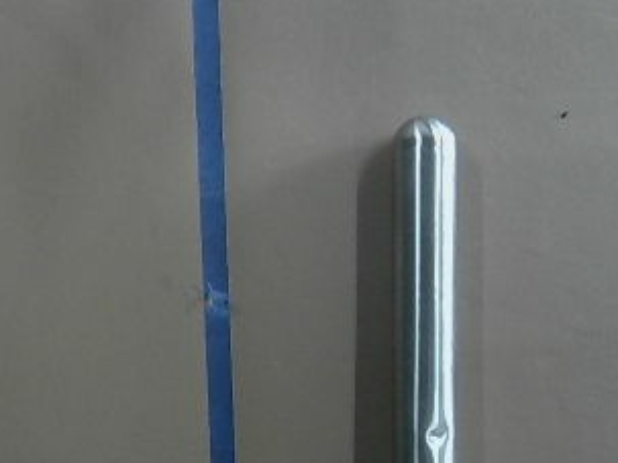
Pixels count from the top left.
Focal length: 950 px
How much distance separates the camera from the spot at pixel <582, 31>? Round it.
Close to 37 centimeters.
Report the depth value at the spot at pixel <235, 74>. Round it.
About 36 centimeters from the camera.
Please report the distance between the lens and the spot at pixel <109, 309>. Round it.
I'd estimate 37 centimeters.
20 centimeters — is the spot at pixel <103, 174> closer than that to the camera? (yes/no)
no
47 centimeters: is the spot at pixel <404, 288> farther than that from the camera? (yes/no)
no
